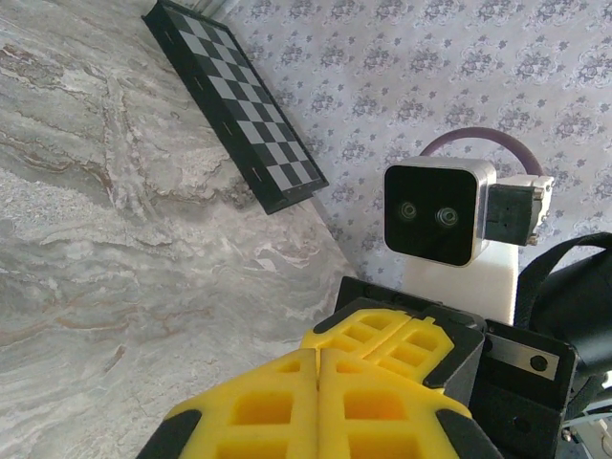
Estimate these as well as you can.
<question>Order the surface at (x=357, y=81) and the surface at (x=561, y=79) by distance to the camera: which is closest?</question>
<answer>The surface at (x=561, y=79)</answer>
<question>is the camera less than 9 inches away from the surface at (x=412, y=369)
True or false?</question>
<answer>True</answer>
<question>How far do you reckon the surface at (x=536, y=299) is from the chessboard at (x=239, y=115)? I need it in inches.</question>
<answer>Approx. 18.4 inches</answer>
